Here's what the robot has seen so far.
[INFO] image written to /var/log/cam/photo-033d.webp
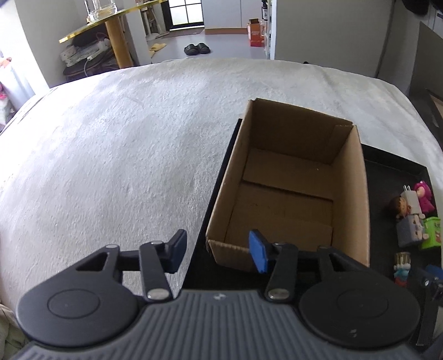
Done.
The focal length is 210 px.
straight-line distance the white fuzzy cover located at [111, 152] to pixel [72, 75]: 1.279 meters
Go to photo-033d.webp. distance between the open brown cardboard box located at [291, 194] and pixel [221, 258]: 0.148 meters
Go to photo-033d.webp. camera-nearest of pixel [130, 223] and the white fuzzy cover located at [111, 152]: pixel [130, 223]
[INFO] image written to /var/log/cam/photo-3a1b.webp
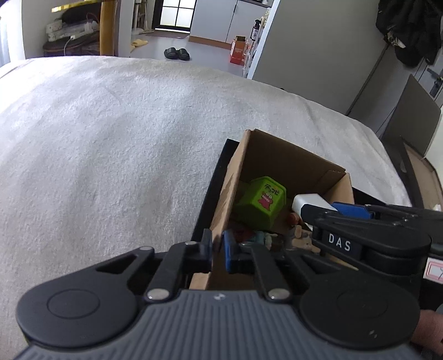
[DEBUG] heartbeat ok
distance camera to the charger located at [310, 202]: 0.197 meters
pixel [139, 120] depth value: 0.370 meters
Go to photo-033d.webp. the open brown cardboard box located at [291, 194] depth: 0.278 meters
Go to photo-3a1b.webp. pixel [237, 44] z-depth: 1.724 meters
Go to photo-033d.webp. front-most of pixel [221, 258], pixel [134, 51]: pixel [221, 258]
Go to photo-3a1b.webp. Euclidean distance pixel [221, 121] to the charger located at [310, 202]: 0.289 meters
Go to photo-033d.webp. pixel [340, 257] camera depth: 0.081 meters
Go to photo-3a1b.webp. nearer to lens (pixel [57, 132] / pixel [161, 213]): pixel [161, 213]
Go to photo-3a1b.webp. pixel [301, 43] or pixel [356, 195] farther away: pixel [301, 43]
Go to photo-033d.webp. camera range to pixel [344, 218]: 0.216 meters
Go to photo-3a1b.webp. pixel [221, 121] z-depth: 0.426 meters
